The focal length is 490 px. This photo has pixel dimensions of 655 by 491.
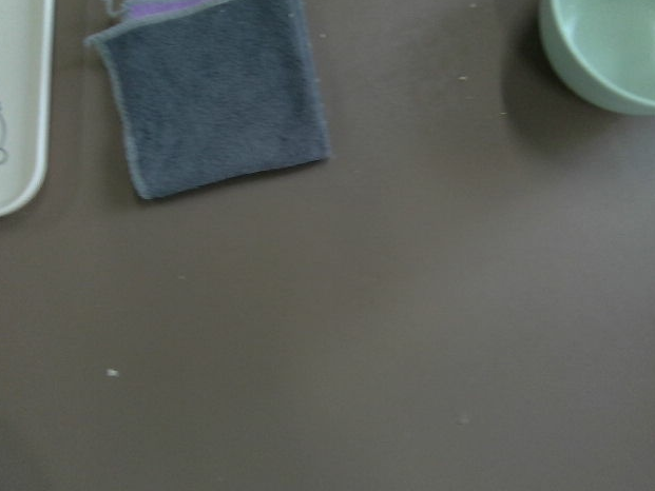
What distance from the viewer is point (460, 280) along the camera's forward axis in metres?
0.310

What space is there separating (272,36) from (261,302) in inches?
6.66

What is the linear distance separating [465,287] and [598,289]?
8.5cm

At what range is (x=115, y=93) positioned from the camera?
1.018ft

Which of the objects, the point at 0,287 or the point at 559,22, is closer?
the point at 559,22

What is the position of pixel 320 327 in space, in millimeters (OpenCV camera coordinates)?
(-5, 51, 307)

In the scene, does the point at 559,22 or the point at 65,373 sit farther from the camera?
the point at 65,373

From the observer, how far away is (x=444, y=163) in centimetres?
31.6

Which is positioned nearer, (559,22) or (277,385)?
(559,22)

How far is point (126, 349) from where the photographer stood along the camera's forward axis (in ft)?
0.997

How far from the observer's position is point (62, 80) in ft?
1.044

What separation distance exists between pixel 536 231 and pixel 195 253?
21.8cm

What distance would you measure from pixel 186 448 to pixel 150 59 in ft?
0.799

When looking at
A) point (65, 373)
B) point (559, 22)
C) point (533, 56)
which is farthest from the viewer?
point (533, 56)

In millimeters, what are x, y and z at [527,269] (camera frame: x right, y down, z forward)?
(128, 15, 311)

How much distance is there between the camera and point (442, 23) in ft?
1.064

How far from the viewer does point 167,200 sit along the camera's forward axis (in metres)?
0.313

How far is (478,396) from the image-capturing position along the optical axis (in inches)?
11.93

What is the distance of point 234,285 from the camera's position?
309mm

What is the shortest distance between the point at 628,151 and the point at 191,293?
11.72 inches

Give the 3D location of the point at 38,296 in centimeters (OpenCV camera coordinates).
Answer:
(-18.1, 3.2, 30.6)

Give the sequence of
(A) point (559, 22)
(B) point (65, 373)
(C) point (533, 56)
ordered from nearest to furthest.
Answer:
1. (A) point (559, 22)
2. (B) point (65, 373)
3. (C) point (533, 56)

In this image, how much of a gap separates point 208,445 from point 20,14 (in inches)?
11.95
